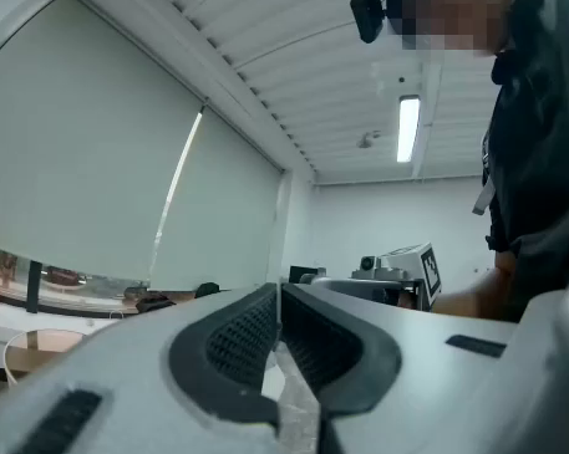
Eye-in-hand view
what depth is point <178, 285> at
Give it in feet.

5.0 ft

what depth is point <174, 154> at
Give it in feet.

4.5 ft

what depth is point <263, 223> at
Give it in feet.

8.7 ft

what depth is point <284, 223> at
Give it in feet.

9.3 ft

